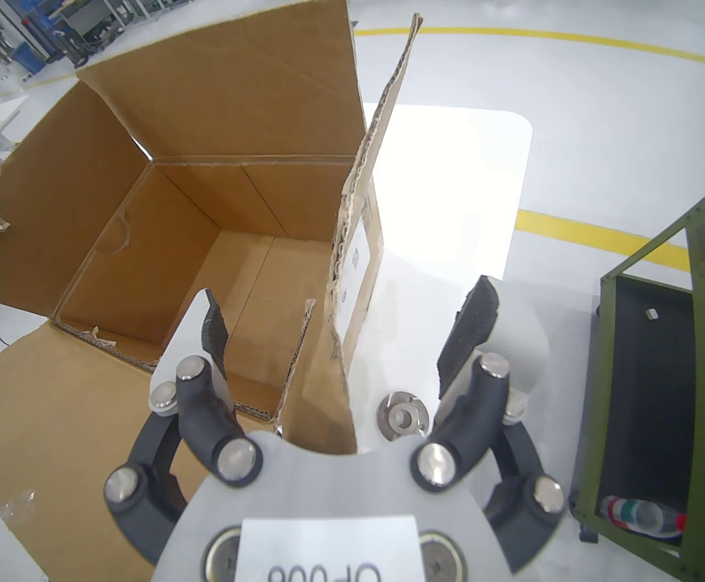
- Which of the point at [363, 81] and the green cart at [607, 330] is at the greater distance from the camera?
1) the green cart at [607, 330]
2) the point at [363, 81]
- 2)
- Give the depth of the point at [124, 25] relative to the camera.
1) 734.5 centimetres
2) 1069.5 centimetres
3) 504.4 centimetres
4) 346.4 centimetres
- 4)
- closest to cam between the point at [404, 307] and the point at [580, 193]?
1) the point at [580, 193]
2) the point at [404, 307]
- 2)
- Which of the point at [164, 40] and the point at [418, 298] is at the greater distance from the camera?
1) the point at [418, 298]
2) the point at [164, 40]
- 1)
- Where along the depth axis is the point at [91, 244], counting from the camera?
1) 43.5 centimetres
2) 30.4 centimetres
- 2)
